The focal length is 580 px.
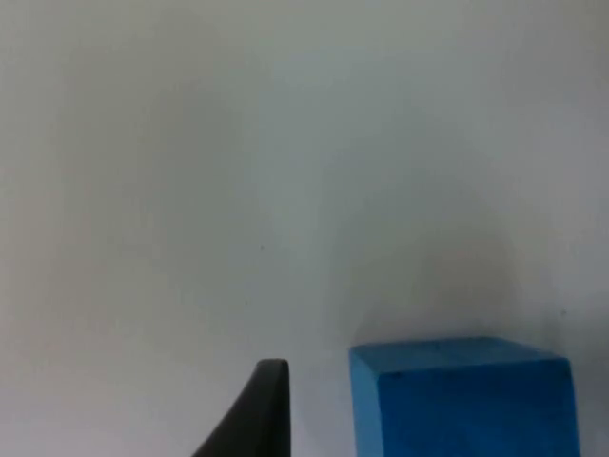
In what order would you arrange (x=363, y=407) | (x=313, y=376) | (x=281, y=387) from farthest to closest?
(x=313, y=376) → (x=363, y=407) → (x=281, y=387)

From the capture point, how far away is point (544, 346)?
0.642ft

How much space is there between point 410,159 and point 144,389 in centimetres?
11.5

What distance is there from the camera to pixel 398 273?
0.640 feet

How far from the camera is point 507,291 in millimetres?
197

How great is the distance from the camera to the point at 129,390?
186 mm

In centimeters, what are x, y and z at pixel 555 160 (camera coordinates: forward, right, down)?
(20.2, 8.4, -2.7)

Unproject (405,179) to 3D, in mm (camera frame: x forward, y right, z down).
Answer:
(198, 33, -20)

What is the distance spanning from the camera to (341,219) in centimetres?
19.5

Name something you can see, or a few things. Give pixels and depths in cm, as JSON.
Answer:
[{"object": "blue cube", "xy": [463, 399], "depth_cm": 14.4}]

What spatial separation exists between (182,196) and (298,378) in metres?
0.07

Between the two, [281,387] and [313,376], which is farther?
[313,376]

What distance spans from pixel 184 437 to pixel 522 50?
17.2 centimetres

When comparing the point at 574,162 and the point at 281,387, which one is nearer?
the point at 281,387

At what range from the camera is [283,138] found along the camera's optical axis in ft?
0.65

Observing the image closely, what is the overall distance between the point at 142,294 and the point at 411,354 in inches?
3.44

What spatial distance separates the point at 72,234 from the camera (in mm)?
190

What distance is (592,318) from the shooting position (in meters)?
0.20
